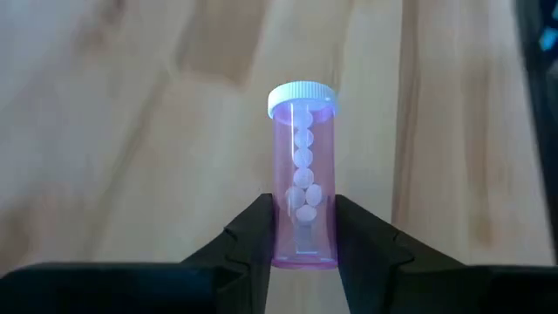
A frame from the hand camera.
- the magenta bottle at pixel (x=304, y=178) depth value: 10 cm
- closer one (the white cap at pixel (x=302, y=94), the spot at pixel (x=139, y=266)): the spot at pixel (x=139, y=266)
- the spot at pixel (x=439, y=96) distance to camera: 17 cm
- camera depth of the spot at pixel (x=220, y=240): 7 cm
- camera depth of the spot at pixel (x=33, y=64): 14 cm
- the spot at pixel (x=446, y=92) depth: 18 cm
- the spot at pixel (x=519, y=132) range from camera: 17 cm
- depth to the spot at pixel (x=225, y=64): 15 cm
